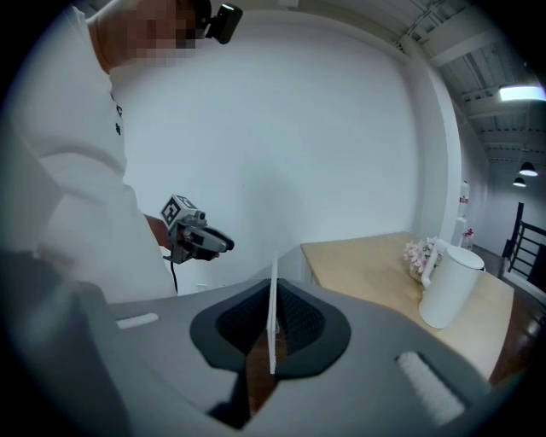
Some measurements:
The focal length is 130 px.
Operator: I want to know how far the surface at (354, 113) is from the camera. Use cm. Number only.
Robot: 61.2
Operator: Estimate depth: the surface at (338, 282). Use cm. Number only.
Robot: 45.7
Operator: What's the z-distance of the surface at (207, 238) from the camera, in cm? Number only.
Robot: 26.9
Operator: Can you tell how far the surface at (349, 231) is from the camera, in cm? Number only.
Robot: 78.0
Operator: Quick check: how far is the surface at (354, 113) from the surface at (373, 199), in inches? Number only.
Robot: 22.6
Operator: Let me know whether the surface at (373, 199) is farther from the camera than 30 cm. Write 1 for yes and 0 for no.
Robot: 1
